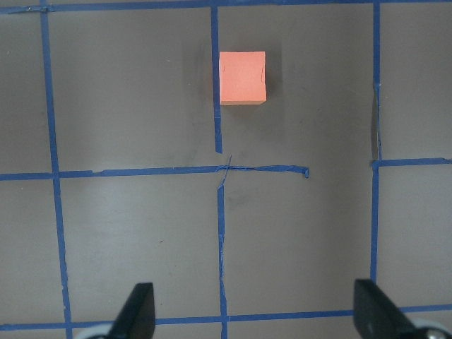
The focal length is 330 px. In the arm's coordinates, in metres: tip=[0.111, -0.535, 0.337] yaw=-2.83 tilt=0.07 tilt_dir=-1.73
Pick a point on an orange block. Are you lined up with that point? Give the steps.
Orange block: pixel (242, 68)
Going straight down, the gripper lands at: (230, 199)
Gap right in the image ≈ 0.017 m
Gap up in the image ≈ 0.178 m
Image right, in the arm's axes = (cos(yaw), sin(yaw)) = (cos(-2.83), sin(-2.83)) = (-0.952, -0.307)
Image up, in the arm's axes = (-sin(yaw), cos(yaw)) = (0.307, -0.952)
Move = gap right × image right + gap up × image up = 0.017 × (-0.952, -0.307) + 0.178 × (0.307, -0.952) = (0.038, -0.175) m
New position = tip + move = (0.111, -0.535) + (0.038, -0.175) = (0.149, -0.710) m
Distance to move = √(0.038² + (-0.175)²) = 0.179 m
Lined up (within 0.02 m)? 0.179 ≥ 0.02, so no
